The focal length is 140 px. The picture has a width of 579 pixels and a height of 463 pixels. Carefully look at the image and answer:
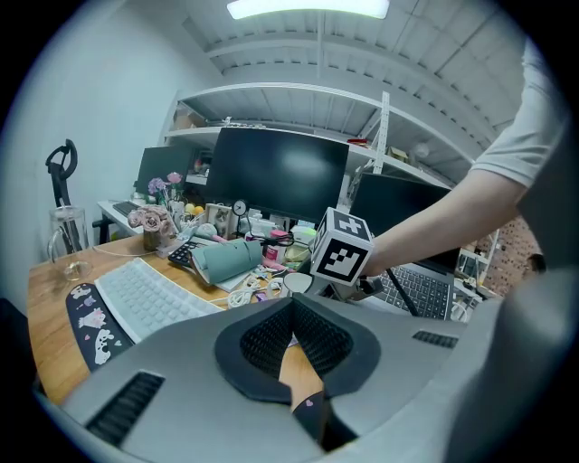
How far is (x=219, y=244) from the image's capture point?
337mm

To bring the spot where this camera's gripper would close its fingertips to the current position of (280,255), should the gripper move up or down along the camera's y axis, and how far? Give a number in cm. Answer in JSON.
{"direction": "down", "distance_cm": 4.5}

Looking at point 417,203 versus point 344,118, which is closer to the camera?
point 417,203

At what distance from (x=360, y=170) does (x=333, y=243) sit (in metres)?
1.191

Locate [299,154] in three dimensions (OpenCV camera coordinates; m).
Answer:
(0.033, -0.309, 0.526)

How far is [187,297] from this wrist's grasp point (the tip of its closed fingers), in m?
0.245

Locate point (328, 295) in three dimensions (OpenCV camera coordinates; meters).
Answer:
(0.061, 0.111, 0.208)

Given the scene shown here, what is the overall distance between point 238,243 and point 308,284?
22.6 cm

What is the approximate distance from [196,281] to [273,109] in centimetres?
152.5

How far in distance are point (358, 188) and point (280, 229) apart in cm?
33.7

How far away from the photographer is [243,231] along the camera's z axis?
20.78 inches

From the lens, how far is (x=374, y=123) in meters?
0.888

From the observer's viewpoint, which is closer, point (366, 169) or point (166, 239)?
point (166, 239)

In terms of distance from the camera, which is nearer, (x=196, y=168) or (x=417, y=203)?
(x=417, y=203)

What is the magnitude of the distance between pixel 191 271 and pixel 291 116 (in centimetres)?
153.7

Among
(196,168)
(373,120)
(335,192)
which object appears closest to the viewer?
(335,192)

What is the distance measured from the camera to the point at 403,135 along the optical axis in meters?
0.872

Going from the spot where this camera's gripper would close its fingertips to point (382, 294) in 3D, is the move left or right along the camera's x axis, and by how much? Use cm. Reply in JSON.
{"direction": "right", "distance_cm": 19.8}

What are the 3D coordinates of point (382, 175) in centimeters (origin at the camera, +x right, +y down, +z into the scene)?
(30.3, -17.7, 39.5)

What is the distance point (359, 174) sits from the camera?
3.748 feet

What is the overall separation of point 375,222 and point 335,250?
0.302m

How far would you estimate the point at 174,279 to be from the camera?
26.6 centimetres

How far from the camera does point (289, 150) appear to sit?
0.528 m

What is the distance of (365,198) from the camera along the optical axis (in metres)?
0.417

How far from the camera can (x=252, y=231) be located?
0.482 metres

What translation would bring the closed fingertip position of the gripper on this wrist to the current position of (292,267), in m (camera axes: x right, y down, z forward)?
(-0.006, 0.087, 0.369)

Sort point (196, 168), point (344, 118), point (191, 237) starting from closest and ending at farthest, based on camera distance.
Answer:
point (191, 237) → point (344, 118) → point (196, 168)
